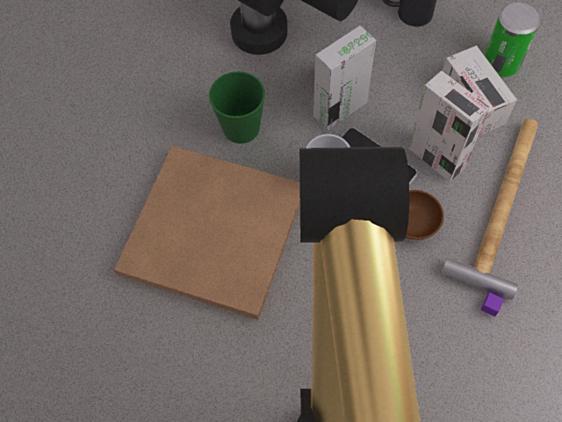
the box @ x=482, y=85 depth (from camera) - 46 inches
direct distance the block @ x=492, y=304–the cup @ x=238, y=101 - 21 inches
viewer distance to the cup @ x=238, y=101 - 48 inches
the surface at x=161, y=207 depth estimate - 45 inches
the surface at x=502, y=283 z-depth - 42 inches
